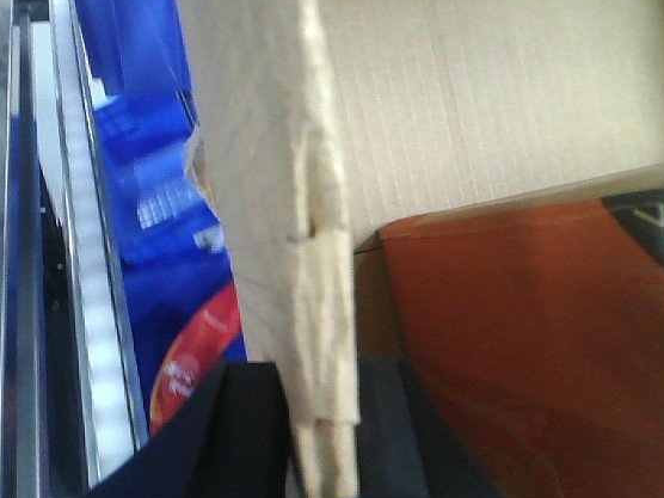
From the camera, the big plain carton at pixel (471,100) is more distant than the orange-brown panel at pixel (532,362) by 113 mm.
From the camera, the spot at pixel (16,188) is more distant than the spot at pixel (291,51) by 434 mm.
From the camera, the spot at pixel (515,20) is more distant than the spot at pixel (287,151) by 207 mm.
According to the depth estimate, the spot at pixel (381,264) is 263 mm from the camera.
